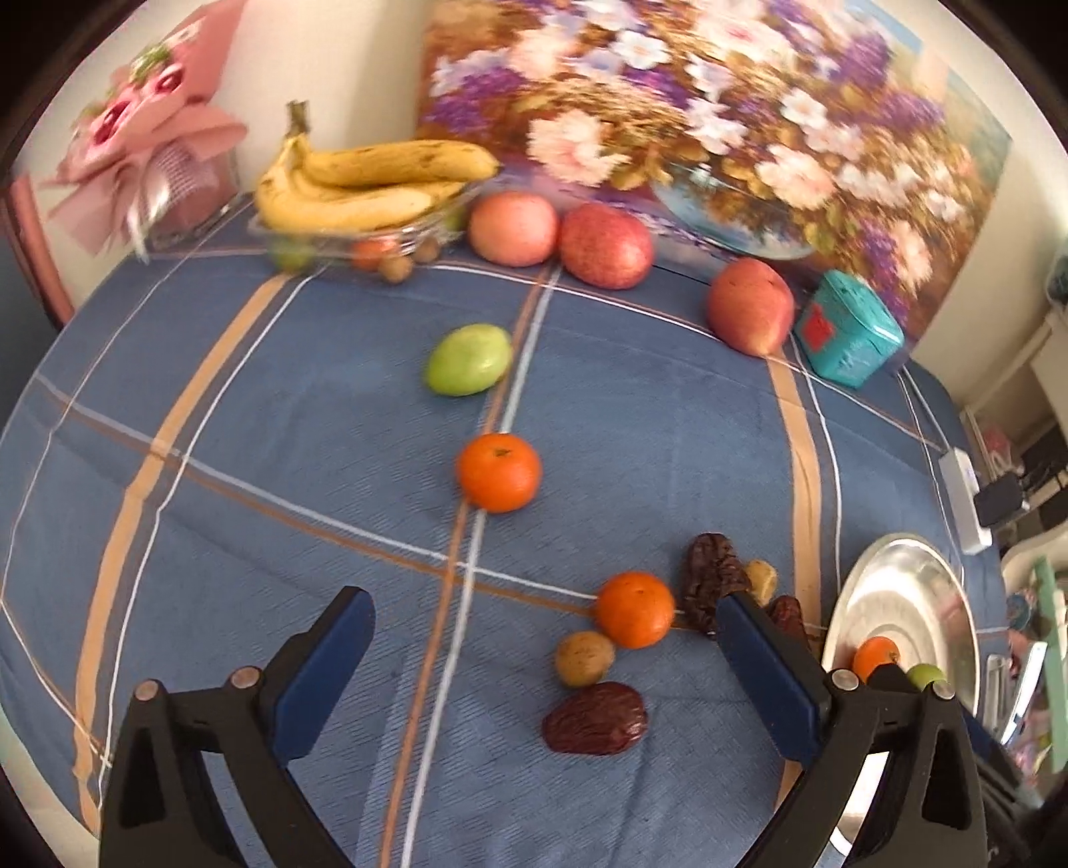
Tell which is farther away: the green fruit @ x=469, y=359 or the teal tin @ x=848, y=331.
The teal tin
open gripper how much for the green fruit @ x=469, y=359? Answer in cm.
5.0 centimetres
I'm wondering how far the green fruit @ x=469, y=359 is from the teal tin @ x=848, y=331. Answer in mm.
316 millimetres
